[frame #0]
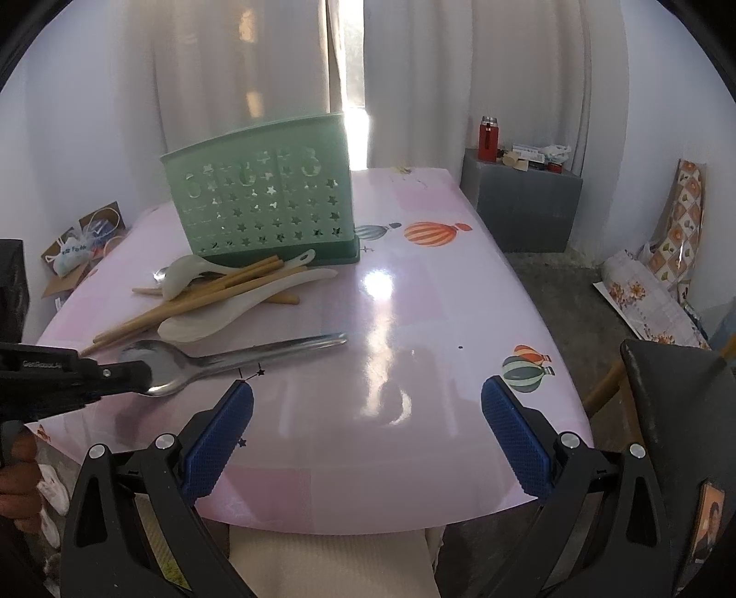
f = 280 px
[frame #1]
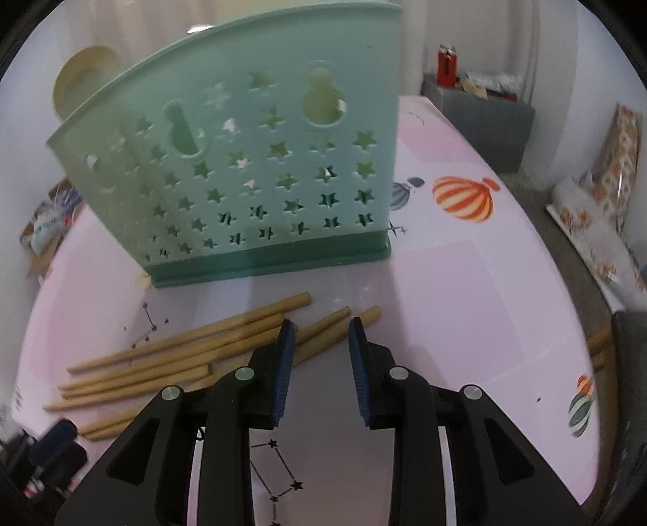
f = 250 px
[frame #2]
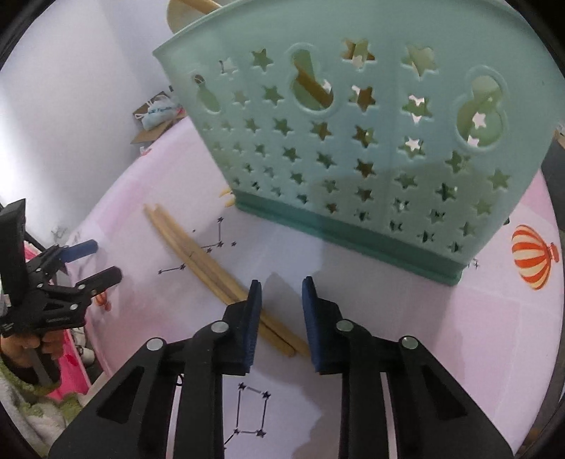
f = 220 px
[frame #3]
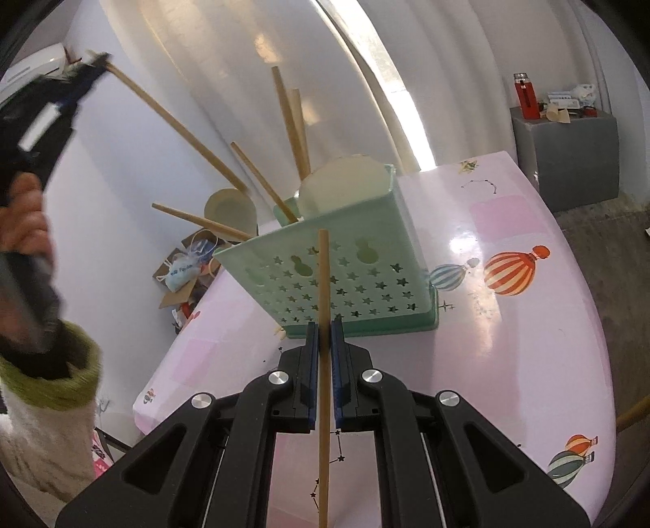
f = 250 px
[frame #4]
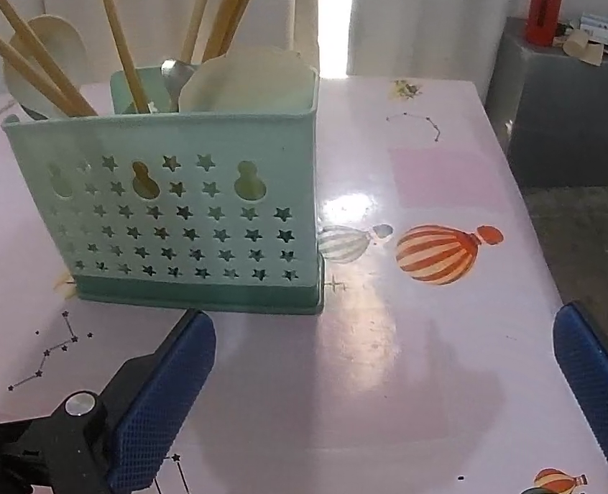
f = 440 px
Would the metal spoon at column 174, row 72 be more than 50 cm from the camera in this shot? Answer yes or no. No.
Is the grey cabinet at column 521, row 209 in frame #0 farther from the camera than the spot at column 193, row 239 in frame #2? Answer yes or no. Yes.
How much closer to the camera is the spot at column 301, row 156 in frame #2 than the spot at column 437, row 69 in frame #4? 100.9 cm.
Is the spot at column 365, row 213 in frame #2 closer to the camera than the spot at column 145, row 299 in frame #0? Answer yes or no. Yes.
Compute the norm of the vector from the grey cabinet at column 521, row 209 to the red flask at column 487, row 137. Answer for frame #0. 32.3 cm.
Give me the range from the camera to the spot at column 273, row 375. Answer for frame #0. 17.8 cm.
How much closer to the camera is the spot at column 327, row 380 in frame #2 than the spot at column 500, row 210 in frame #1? 8.6 cm.
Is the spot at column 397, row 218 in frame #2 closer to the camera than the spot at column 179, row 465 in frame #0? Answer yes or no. No.
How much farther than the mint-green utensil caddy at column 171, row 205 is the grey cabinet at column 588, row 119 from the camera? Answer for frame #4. 69.3 cm.
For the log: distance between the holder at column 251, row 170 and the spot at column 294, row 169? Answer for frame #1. 1.9 cm.
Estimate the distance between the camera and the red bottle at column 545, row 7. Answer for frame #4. 81.6 cm.
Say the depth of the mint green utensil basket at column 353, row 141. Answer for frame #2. 7.6 cm.
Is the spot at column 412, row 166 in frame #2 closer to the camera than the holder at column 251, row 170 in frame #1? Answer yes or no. Yes.
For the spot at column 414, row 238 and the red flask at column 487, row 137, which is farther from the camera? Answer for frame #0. The red flask at column 487, row 137.
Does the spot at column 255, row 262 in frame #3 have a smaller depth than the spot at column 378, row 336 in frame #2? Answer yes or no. No.
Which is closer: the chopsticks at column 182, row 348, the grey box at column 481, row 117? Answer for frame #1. The chopsticks.
